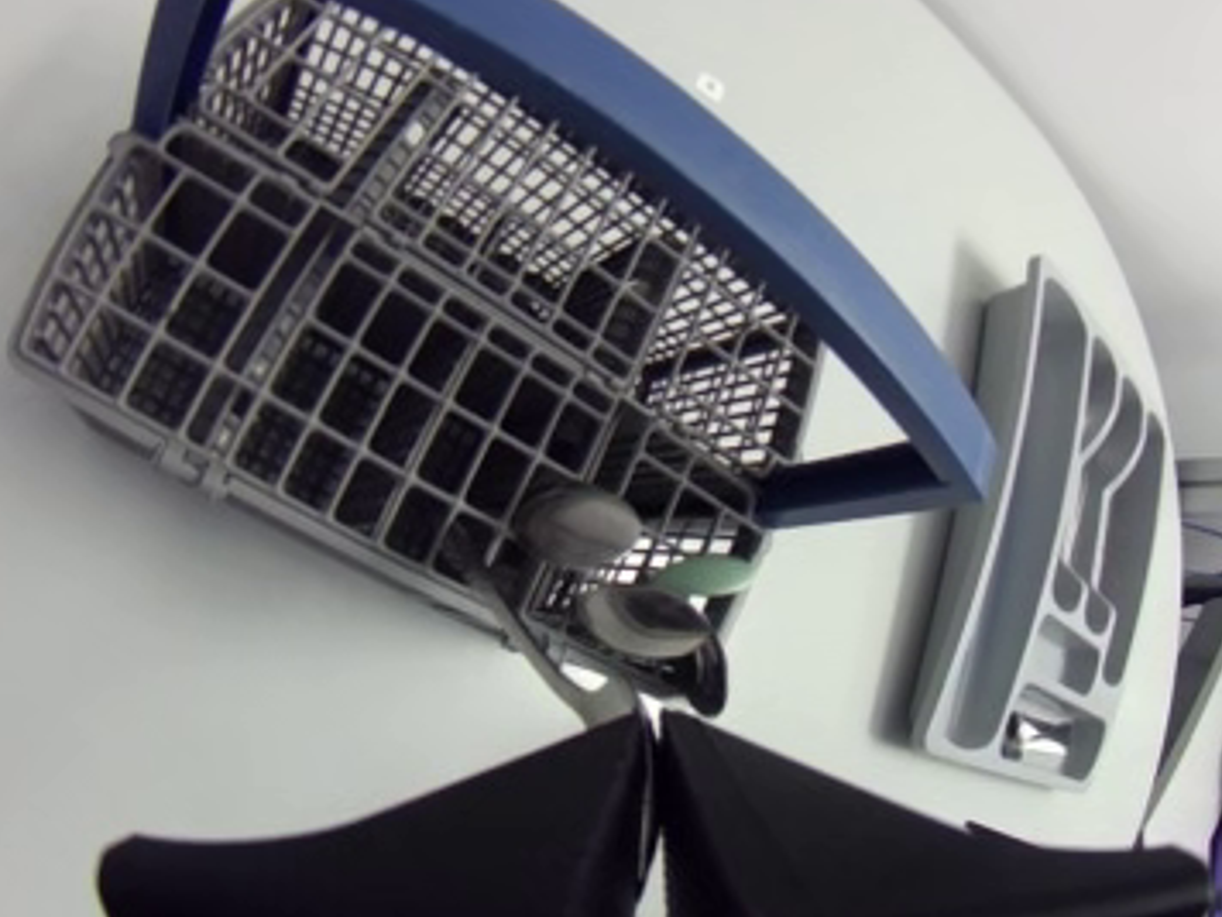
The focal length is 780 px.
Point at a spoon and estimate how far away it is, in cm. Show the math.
Location: (578, 527)
Endpoints: (516, 528), (643, 528)
Apparent size = 643 - 516 = 127 px
Actual size ≈ 3.6 cm
Depth = focal length * actual size / apparent size = 780 * 3.6 / 127 = 22.1 cm
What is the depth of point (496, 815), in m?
0.060
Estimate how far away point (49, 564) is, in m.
0.224
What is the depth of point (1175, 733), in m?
0.899
